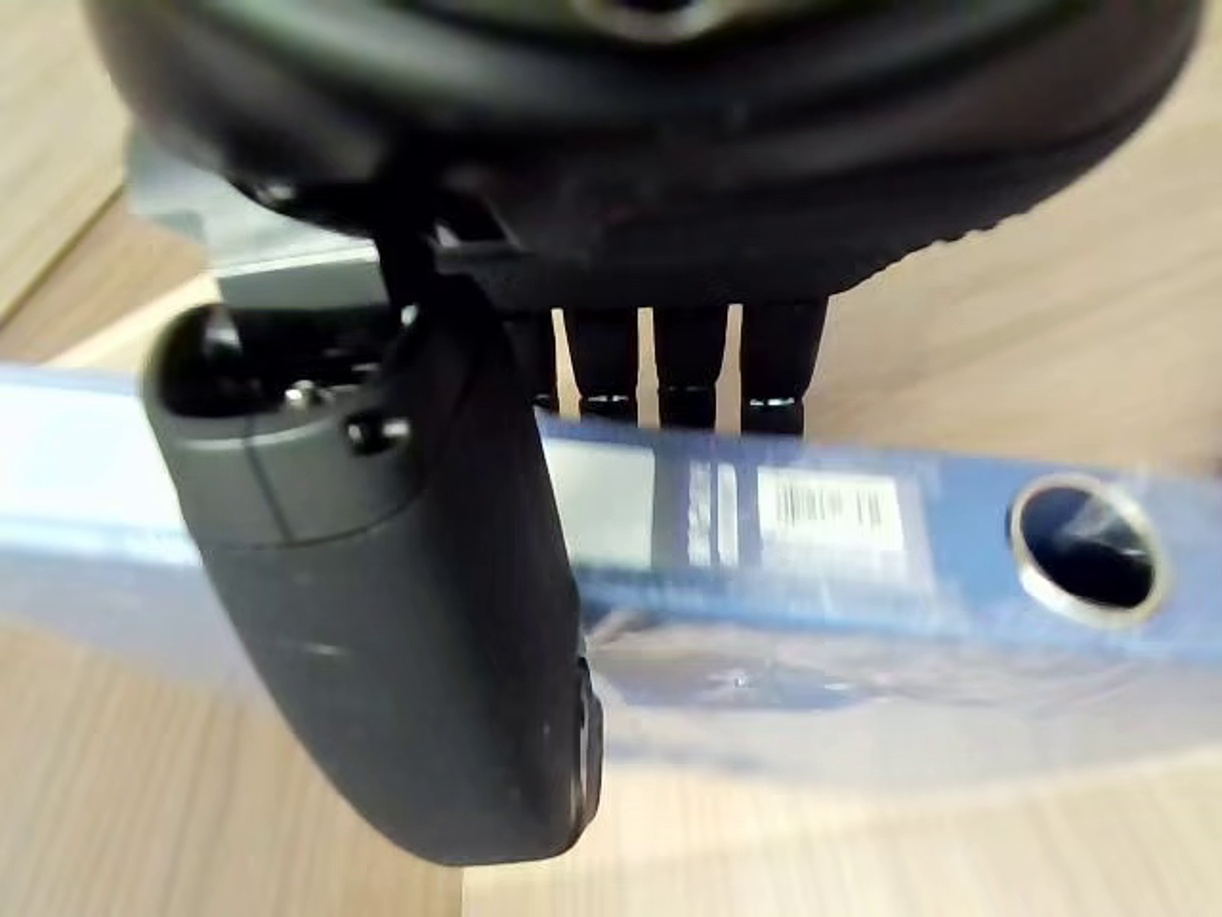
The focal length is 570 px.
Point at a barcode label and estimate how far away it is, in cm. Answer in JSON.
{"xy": [808, 507], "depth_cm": 10.0}
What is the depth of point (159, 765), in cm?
22.2
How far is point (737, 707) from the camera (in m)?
0.179
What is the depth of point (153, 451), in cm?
9.8
